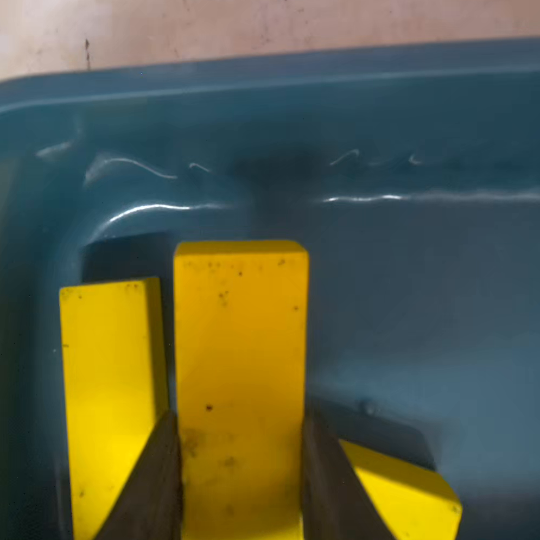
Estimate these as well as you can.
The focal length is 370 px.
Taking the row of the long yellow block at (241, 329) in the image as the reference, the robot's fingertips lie below it.
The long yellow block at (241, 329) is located 1.4 in from the end effector's fingertips.
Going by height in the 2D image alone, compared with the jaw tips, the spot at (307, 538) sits lower.
